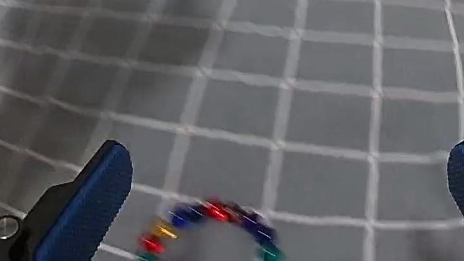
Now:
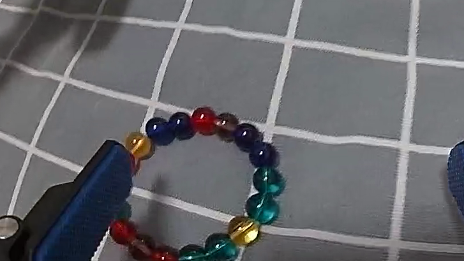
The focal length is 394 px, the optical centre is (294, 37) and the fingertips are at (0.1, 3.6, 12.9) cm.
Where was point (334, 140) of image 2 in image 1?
[318, 221]
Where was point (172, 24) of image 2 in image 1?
[176, 126]
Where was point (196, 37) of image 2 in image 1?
[198, 140]
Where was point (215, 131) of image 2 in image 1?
[223, 216]
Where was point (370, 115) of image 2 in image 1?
[345, 201]
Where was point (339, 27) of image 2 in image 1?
[316, 131]
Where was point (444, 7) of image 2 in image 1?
[400, 113]
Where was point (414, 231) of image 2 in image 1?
out of view
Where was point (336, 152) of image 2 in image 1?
[320, 231]
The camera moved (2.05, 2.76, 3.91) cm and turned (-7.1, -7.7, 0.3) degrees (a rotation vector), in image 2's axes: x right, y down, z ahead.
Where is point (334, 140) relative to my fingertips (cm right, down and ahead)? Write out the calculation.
Same point in image 1: (318, 221)
Lens distortion: noticeable, but triangulation still works here
Corrected for the turn = (318, 221) rotated by (7.1, 7.7, -0.3) degrees = (370, 167)
Parallax in x = 370 - 334 = 36 px
Pixels from centre = 370 - 294 = 76 px
Depth = (focal length × move right - pixels from centre × move ahead) / parallax = (394 × 2.05 - 76 × 3.91) / 36 = (807.7 - 297.16) / 36 = 510.54 / 36 = 14.2 cm
Right of the camera = (x - centre x) × depth / focal length = (334 - 294) × 14.2 / 394 = 1.4 cm
Down from the camera = (y - centre y) × depth / focal length = (140 - 37) × 14.2 / 394 = 3.7 cm
From the fingertips = (right, down, depth) - fingertips = (1.4, 3.7, 14.2) - (0.1, 3.6, 12.9) = (1.3, 0.1, 1.3) cm
Between the fingers? maybe
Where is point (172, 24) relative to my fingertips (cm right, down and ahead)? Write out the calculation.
Same point in image 1: (176, 126)
Lens distortion: small
Corrected for the turn = (176, 126) rotated by (7.1, 7.7, -0.3) degrees = (234, 74)
Parallax in x = 234 - 172 = 62 px
Pixels from centre = 234 - 294 = -60 px
Depth = (focal length × move right - pixels from centre × move ahead) / parallax = (394 × 2.05 - (-60) × 3.91) / 62 = (807.7 - (-234.6)) / 62 = 1042.3 / 62 = 16.8 cm
Right of the camera ≈ -5.4 cm
Down from the camera ≈ -0.6 cm
From the fingertips = (right, down, depth) - fingertips = (-5.4, -0.6, 16.8) - (0.1, 3.6, 12.9) = (-5.5, -4.2, 3.9) cm
Between the fingers? no
